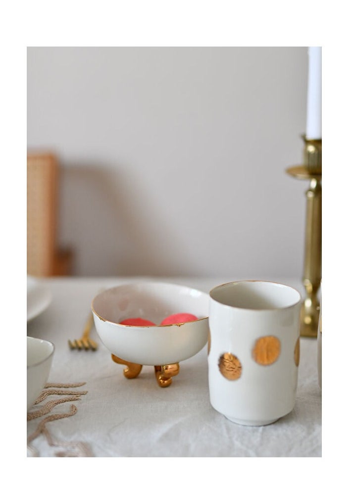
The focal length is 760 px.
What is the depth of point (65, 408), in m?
0.712
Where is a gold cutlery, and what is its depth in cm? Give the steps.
Pixel: (84, 337)
Opposite edges: (79, 349), (91, 311)
Apparent size = sqrt((91 - 79)^2 + (349 - 311)^2) = 40 px
Physical size: about 4.4 cm
Depth = focal length * physical size / apparent size = 760 * 4.4 / 40 = 83.6 cm
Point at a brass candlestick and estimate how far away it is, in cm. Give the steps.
Pixel: (311, 234)
Opposite edges: (311, 140), (311, 336)
Apparent size = 336 - 140 = 196 px
Physical size: about 22.3 cm
Depth = focal length * physical size / apparent size = 760 * 22.3 / 196 = 86.5 cm
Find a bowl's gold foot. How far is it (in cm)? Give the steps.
Pixel: (129, 367)
Opposite edges: (111, 356), (138, 374)
Apparent size = sqrt((138 - 111)^2 + (374 - 356)^2) = 32 px
Physical size: about 3.2 cm
Depth = focal length * physical size / apparent size = 760 * 3.2 / 32 = 76.0 cm
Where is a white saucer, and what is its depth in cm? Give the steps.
Pixel: (36, 297)
Opposite edges: (35, 317), (37, 278)
Apparent size = sqrt((37 - 35)^2 + (317 - 278)^2) = 39 px
Physical size: about 4.6 cm
Depth = focal length * physical size / apparent size = 760 * 4.6 / 39 = 89.6 cm
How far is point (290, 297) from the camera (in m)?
0.703
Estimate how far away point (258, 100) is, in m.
1.239
